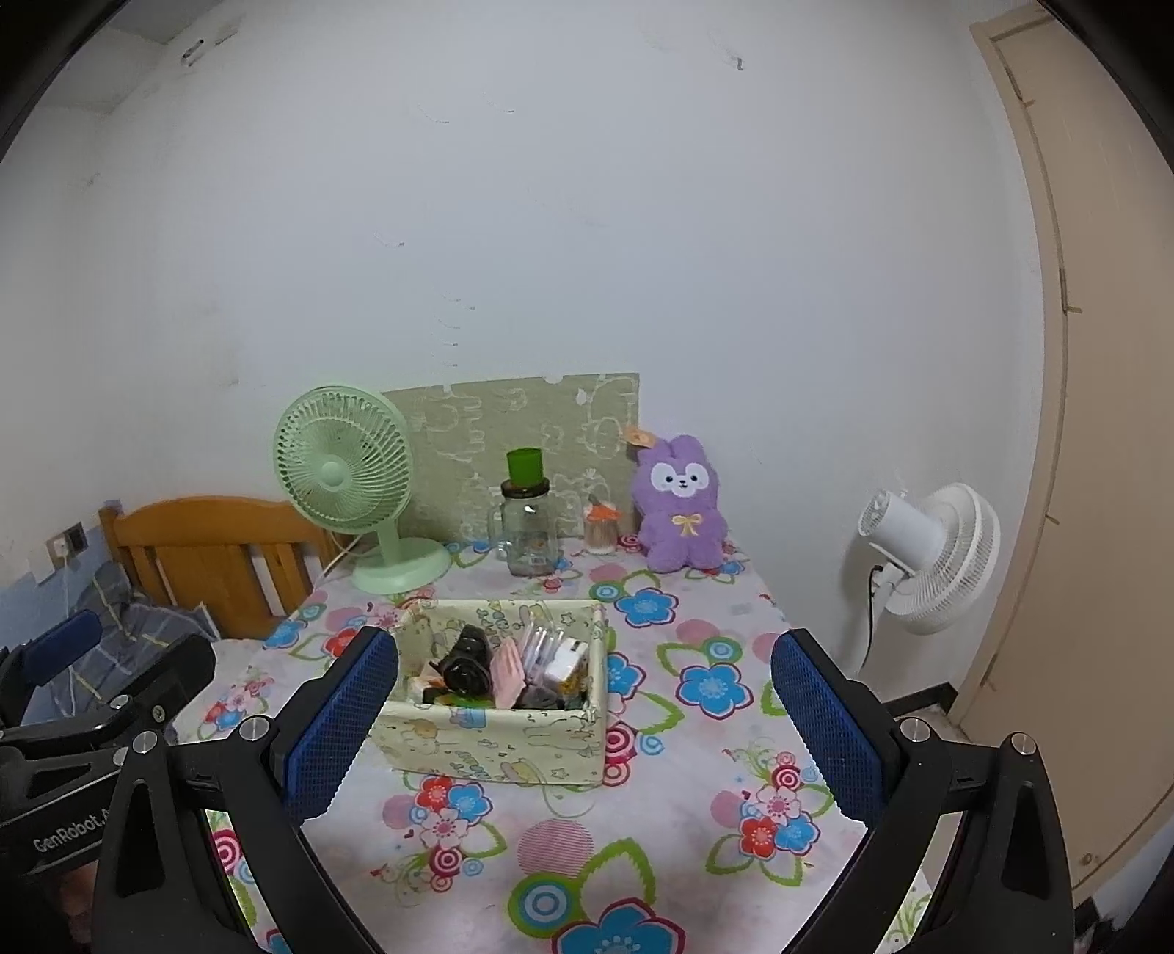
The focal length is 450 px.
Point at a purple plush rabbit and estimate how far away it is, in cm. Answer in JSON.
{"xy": [674, 488], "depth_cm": 67.4}
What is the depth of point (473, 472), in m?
0.775
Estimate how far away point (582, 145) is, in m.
0.572
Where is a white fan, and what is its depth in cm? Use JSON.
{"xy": [939, 544], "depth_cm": 60.4}
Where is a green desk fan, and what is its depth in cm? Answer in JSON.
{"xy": [340, 442], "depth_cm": 51.7}
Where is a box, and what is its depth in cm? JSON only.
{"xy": [523, 746], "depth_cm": 30.7}
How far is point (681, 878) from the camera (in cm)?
23.7
